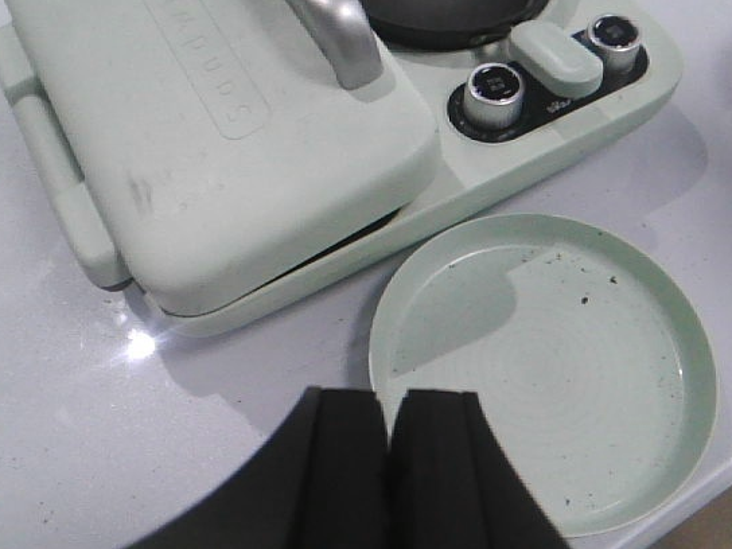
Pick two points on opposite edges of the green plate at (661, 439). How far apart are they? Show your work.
Real size ≈ 18.4 cm
Edges: (403, 265), (700, 455)
Apparent size = √((700 − 403)² + (455 − 265)²) = 353 px
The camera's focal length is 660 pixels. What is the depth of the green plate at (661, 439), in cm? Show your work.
Distance = focal length × real size ÷ apparent size = 660 × 18.4 ÷ 353 = 34.4 cm
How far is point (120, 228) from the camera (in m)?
0.310
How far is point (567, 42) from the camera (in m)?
0.362
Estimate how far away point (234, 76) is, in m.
0.336
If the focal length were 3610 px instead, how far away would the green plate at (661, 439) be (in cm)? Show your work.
Distance = focal length × real size ÷ apparent size = 3610 × 18.4 ÷ 353 = 188.2 cm
